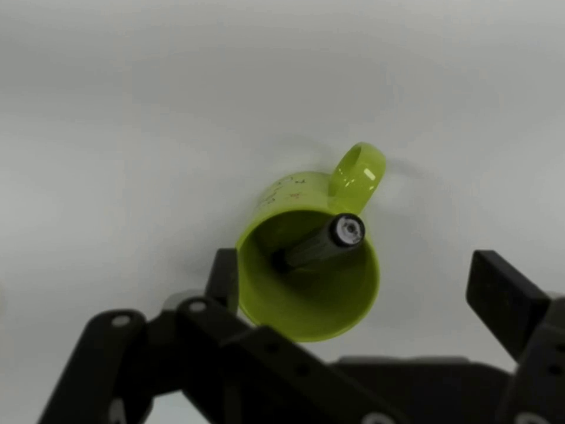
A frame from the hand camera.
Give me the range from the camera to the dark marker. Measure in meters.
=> Roughly 0.227 m.
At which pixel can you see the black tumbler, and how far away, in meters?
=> I can't find the black tumbler in this picture.
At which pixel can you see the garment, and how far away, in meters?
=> I can't spot any garment.
